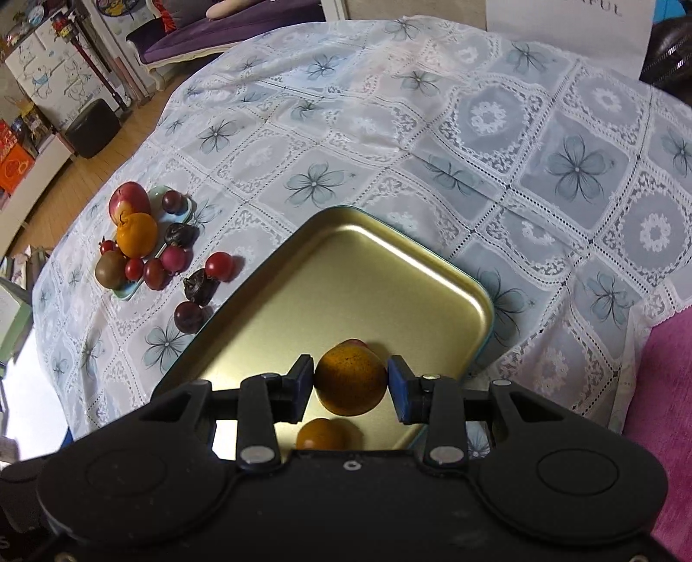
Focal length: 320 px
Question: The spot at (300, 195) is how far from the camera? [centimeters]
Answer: Approx. 37.5 cm.

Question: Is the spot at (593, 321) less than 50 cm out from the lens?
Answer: Yes.

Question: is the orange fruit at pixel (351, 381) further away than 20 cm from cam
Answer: No.

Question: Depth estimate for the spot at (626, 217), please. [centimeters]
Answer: Approx. 26.3 cm.

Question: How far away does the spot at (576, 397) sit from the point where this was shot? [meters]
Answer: Approx. 0.247 m.

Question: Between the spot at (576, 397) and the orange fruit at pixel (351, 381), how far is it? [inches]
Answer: Approx. 10.2 in.

